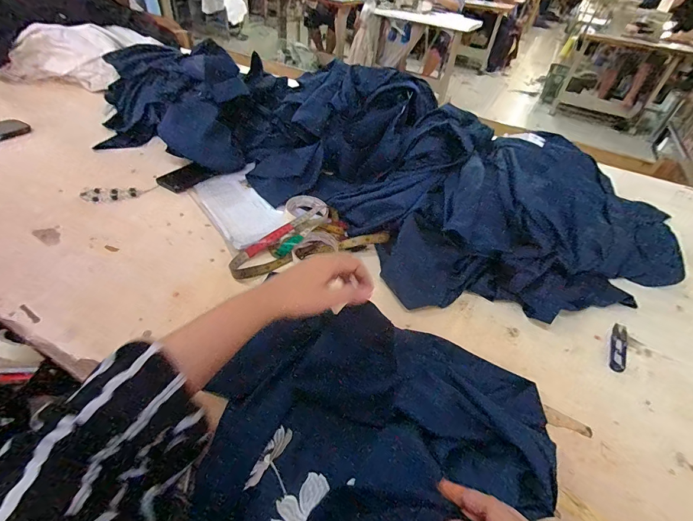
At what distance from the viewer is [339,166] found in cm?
76.5

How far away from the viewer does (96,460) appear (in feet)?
0.92

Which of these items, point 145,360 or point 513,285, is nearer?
point 145,360

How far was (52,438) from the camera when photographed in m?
0.27

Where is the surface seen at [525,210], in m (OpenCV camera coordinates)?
(0.308, -0.086, 0.597)

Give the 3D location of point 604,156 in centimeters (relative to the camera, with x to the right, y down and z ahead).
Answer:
(101.3, -40.8, 136.8)

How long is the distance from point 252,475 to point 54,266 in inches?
19.21

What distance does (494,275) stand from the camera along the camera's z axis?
1.908 ft

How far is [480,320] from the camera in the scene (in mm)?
569

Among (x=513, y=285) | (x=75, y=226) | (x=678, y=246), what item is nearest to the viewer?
(x=513, y=285)

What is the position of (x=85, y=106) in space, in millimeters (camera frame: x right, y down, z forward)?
(-787, -465, 1048)

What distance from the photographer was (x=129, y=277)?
0.58 meters

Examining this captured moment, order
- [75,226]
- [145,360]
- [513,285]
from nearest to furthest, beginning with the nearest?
[145,360] → [513,285] → [75,226]

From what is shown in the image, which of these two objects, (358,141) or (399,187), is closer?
(399,187)

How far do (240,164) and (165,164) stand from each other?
0.17m

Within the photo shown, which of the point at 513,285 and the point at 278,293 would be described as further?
the point at 513,285

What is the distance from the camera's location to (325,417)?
39.5 cm

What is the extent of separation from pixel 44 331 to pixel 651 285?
1033 mm

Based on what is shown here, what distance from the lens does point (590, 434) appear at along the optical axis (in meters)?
0.44

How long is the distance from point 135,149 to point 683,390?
3.921 ft

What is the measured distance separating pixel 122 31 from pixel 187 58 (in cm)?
42.2

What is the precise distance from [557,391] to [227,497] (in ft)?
1.44

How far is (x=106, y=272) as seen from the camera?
585mm
